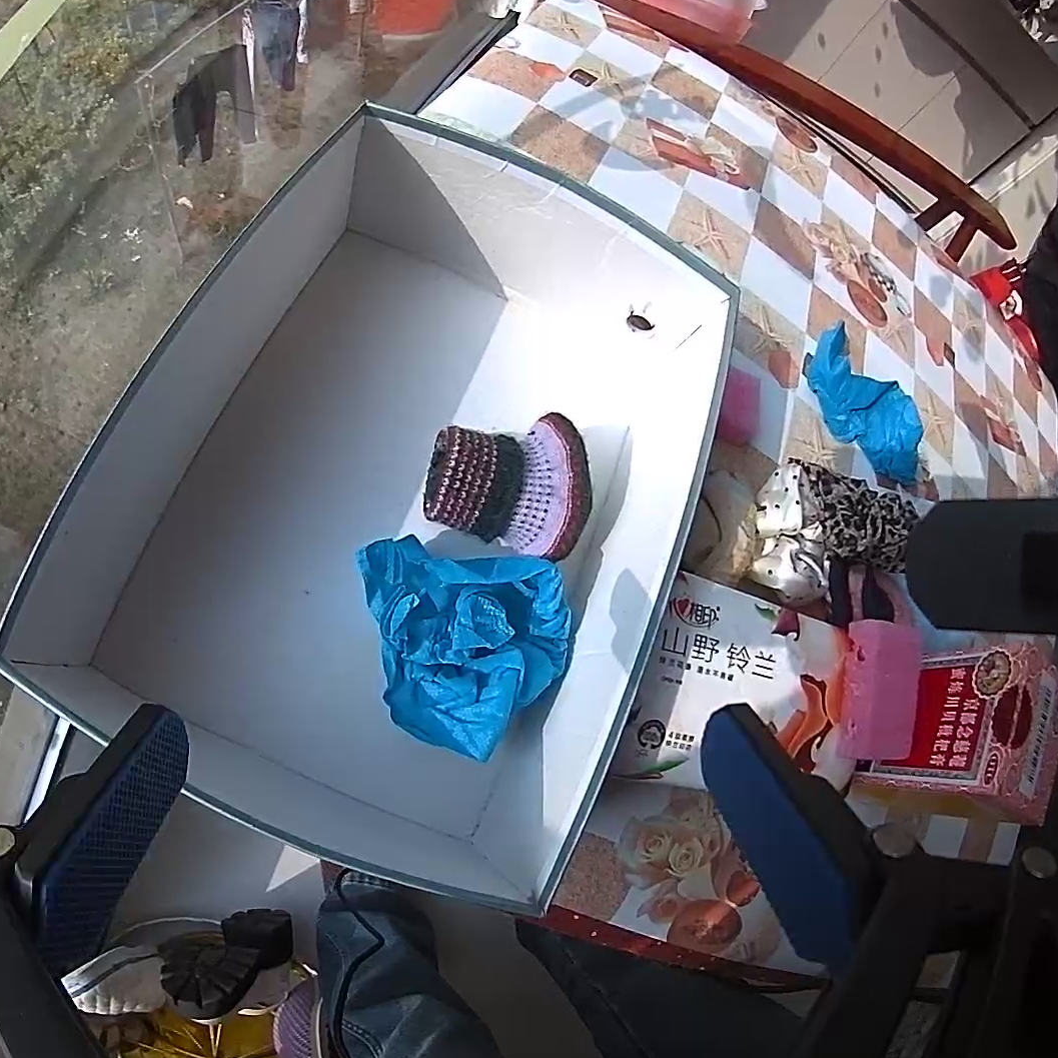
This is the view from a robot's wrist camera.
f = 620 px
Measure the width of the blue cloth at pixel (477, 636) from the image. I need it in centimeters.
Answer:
8.5
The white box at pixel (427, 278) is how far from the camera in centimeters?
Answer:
32.6
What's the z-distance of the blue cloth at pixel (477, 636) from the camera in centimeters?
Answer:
23.7
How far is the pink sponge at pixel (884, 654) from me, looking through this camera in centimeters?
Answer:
23.8
